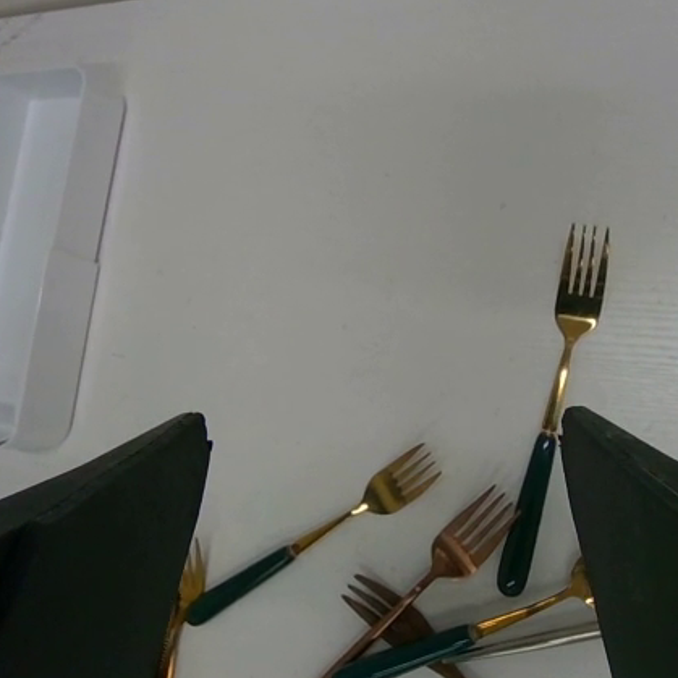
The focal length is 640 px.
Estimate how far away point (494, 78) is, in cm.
37.1
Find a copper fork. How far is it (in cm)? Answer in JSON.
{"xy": [476, 531], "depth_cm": 33.4}
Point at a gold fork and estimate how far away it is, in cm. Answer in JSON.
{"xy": [581, 287], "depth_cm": 33.4}
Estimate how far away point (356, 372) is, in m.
0.375
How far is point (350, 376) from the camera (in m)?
0.376
